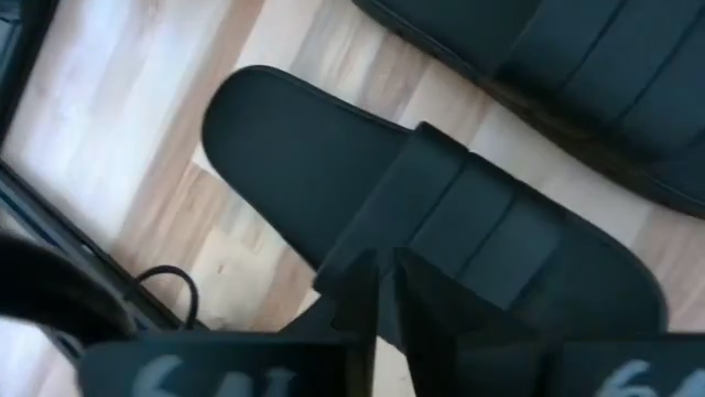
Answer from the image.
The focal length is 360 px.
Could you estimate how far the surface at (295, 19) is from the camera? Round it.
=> 25 centimeters
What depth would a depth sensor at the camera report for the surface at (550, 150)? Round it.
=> 19 centimeters
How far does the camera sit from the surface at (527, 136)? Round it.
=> 19 centimeters
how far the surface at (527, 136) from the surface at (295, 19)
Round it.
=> 17 centimeters
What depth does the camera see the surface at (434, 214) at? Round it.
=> 14 centimeters
